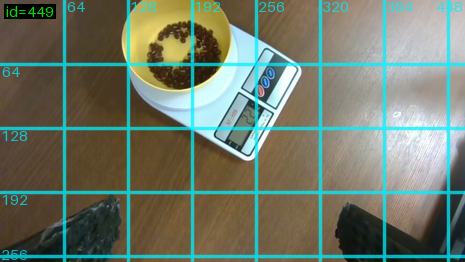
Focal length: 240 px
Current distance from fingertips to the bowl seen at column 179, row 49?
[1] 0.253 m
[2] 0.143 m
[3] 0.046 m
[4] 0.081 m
1
